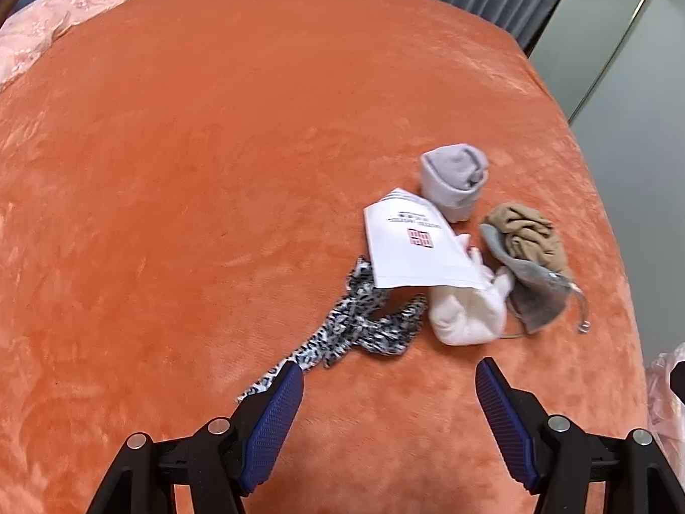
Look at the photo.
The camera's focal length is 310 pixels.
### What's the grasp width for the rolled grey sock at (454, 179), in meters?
~0.055m

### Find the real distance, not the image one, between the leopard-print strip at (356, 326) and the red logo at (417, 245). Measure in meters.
~0.063m

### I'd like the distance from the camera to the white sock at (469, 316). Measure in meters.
~0.189m

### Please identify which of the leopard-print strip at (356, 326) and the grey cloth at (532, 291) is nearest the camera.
the leopard-print strip

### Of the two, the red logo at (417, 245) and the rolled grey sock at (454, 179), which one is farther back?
the rolled grey sock

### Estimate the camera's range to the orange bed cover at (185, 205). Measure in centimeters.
~19.7cm

